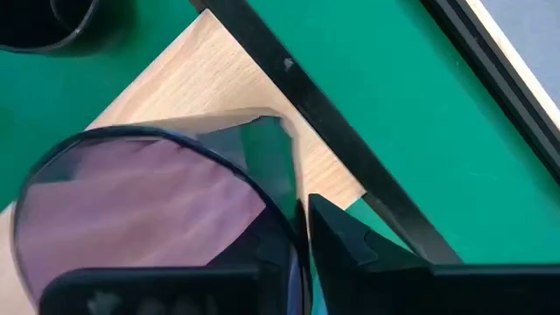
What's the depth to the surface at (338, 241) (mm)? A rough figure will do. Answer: Its depth is about 73 millimetres.
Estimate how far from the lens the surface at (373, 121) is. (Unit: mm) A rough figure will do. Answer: About 283 millimetres from the camera.
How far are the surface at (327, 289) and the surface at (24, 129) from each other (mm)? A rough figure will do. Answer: I get 327 millimetres.
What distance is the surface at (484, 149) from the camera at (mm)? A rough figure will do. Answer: The depth is 293 millimetres.
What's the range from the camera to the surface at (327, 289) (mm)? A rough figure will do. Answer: The depth is 86 millimetres.
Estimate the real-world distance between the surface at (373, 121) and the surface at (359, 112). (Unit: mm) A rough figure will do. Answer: Straight line: 17 millimetres.
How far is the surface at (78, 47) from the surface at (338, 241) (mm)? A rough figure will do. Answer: The distance is about 235 millimetres.
